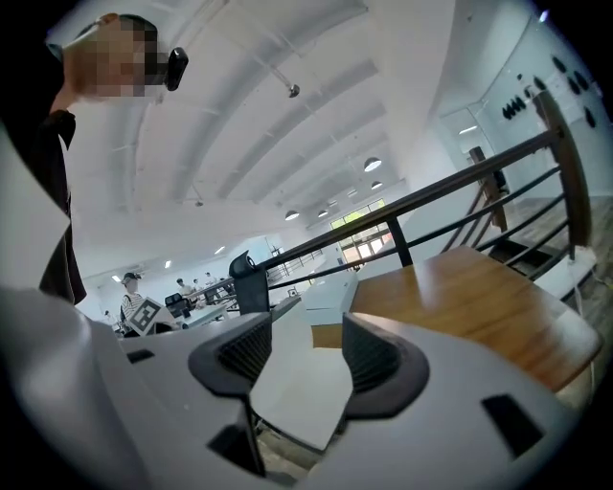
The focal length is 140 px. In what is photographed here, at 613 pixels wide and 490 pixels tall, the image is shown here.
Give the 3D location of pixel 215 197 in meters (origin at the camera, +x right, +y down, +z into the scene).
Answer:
(-2.904, -1.436, 4.124)

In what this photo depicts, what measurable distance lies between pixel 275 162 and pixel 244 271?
12.555ft

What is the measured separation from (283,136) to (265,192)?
7.930 ft

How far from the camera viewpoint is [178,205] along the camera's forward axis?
10.613 feet

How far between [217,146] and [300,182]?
125.44 inches

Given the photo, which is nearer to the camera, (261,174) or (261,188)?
(261,174)

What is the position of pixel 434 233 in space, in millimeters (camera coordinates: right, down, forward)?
(650, -41, 593)

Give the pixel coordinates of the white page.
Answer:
(296, 383)

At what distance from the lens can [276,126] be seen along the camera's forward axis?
2765 mm

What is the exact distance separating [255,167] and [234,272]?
3610 mm

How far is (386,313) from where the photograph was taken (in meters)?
0.340

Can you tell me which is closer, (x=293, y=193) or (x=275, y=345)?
(x=275, y=345)

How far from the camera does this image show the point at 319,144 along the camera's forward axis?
12.302 feet

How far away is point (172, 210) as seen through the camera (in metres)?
3.117

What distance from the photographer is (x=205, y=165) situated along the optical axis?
2.712m

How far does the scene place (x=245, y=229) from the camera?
4774 millimetres

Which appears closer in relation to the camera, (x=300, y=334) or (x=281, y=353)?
(x=281, y=353)

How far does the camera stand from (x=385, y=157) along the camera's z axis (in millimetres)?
4554
